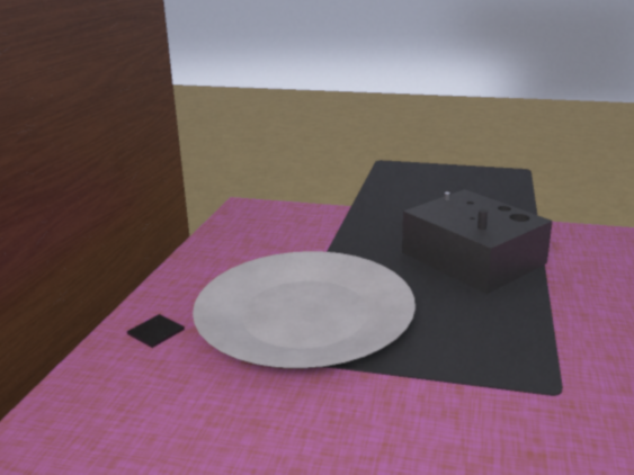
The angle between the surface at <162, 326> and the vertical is 90 degrees.
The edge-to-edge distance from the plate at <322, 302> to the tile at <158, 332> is 2.1 cm.
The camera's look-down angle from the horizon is 25 degrees.
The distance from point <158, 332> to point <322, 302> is 19.3 cm.
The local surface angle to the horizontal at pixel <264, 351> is 16 degrees.
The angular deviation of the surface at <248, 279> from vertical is 74 degrees.
